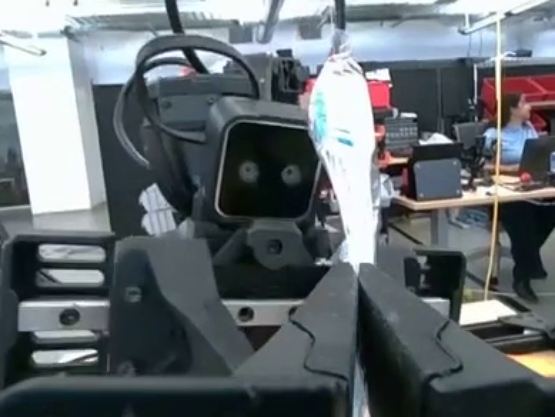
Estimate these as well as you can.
Along the camera's depth axis, how much farther is pixel [53, 72] than the wrapped stick at pixel [343, 157]? Answer in metres. Tell me briefly.
Approximately 4.88 m.
Give me the depth of pixel [39, 140]. Answer in metres. Tell me briefly.
Roughly 5.07 m.
What's the length of the vector from pixel [394, 169] to the wrapped stick at pixel [343, 157]? Answer in metres. Tell me briefly.
Close to 2.20 m.
Say the depth of pixel [528, 24]. Answer in metres. Tell me briefly.
4.93 m.
